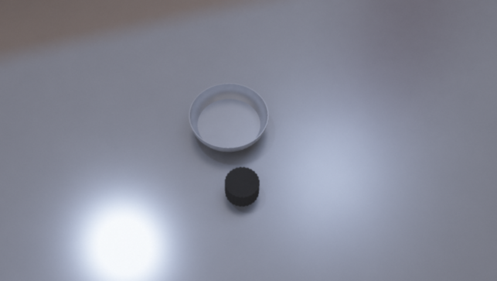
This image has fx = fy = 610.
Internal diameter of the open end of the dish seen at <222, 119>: 4.5 inches
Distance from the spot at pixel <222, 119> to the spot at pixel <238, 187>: 5.2 inches
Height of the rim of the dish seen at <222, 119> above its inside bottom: 1.0 inches
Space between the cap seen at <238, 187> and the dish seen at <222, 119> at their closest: 1.2 inches
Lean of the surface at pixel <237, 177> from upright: 90 deg
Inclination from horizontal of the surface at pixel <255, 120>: 0 deg
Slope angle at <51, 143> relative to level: 0 deg
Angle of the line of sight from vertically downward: 33 deg
